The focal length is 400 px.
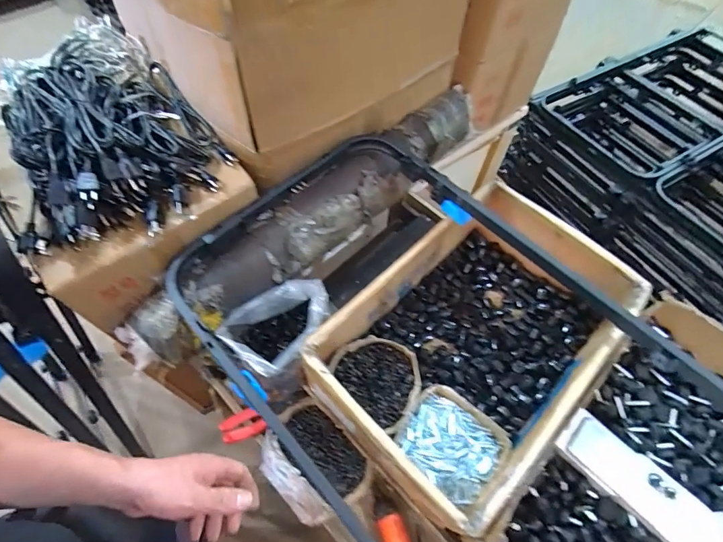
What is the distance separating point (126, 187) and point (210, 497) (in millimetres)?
459

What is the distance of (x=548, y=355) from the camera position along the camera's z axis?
2.493ft

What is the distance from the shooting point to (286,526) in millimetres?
1218

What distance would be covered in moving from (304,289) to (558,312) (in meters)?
0.518

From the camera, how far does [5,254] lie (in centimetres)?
52.4

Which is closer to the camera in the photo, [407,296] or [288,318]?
[288,318]

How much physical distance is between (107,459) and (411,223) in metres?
0.785

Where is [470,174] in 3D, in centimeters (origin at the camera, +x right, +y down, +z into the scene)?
(36.5, -32.4, 132.8)

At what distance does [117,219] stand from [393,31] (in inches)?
22.38

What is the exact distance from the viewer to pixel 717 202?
5.146 ft

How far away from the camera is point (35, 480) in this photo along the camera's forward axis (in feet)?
1.298

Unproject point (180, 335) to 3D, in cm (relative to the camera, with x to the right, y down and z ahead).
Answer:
(-28.9, 10.4, 63.4)

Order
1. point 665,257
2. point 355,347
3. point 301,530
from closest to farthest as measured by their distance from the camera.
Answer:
point 355,347, point 301,530, point 665,257

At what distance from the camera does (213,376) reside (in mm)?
778

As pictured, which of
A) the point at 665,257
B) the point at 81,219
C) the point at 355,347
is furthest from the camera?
the point at 665,257

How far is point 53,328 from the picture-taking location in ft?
2.036

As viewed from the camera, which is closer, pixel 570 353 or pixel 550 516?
pixel 550 516

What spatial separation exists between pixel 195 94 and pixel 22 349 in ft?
1.749

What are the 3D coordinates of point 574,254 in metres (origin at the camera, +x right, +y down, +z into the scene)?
(0.406, -0.032, 0.759)

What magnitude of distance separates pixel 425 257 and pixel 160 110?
56.4 cm

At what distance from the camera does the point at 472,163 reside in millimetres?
1286

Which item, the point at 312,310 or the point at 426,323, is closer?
the point at 312,310

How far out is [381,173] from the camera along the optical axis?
0.813m
